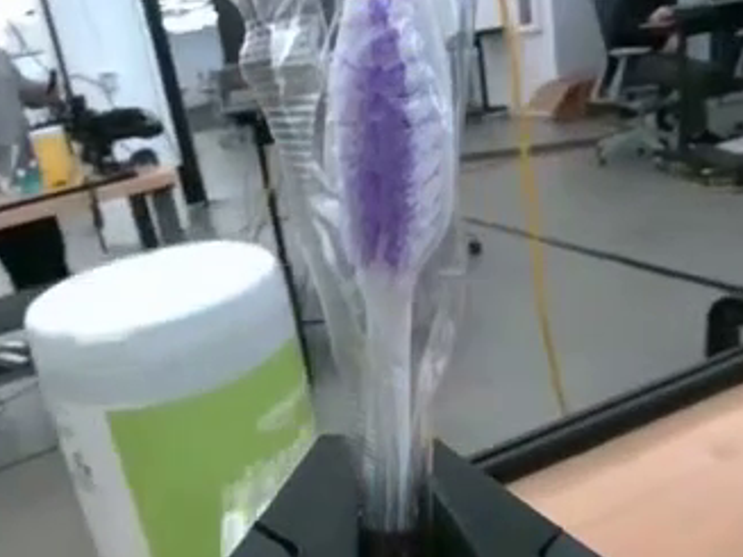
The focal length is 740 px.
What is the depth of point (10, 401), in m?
3.12
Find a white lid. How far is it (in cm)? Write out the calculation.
Location: (162, 321)
Edges: (35, 357), (284, 295)
Apparent size = √((284 - 35)² + (357 - 295)²) = 257 px
True size ≈ 9.7 cm
Distance = focal length × true size / apparent size = 740 × 9.7 / 257 = 27.9 cm
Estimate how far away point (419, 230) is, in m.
0.09
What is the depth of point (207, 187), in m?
4.56
